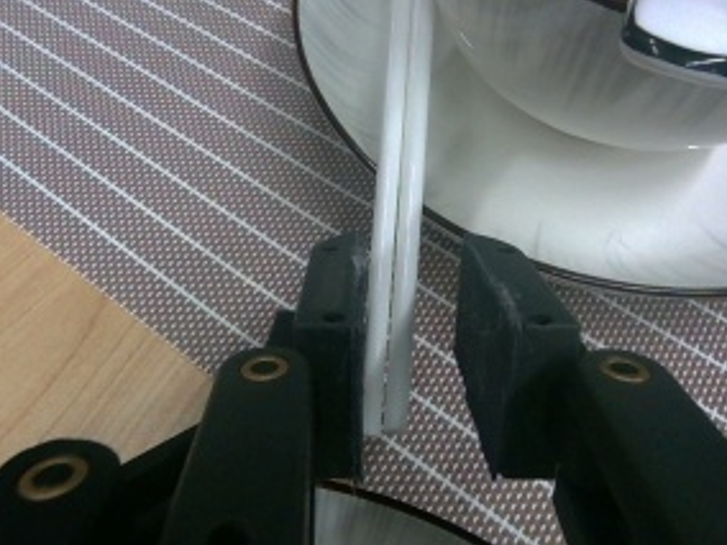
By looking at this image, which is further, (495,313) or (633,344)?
(633,344)

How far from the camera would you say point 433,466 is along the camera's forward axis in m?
0.130

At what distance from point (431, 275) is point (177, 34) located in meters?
0.124

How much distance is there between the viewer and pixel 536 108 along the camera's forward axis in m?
0.129

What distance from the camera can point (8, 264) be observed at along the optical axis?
0.499 ft

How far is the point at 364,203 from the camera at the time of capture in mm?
161

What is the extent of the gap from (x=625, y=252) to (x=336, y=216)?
77 mm

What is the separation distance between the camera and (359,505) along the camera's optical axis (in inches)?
3.52

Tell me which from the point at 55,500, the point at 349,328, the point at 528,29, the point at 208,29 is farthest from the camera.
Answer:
the point at 208,29

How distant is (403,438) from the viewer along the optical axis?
13.2 centimetres

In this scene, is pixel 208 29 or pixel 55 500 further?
pixel 208 29

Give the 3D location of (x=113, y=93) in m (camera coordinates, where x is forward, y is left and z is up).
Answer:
(0.179, 0.081, 0.058)

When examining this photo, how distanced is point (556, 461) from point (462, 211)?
0.080 meters

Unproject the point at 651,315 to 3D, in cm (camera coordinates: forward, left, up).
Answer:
(14.6, -7.6, -1.1)

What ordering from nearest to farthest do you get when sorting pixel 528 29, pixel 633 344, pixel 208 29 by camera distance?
pixel 528 29 < pixel 633 344 < pixel 208 29

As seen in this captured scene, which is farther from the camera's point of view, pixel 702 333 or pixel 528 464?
pixel 702 333

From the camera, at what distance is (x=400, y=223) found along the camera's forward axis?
10.9 centimetres

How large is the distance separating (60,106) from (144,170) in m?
0.041

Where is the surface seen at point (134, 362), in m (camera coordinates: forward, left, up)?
(0.140, 0.058, -0.023)

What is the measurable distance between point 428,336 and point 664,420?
3.27 inches

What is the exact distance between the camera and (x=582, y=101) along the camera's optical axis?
115 mm

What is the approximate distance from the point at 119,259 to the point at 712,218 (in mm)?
161

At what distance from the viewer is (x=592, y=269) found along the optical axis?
0.135 m
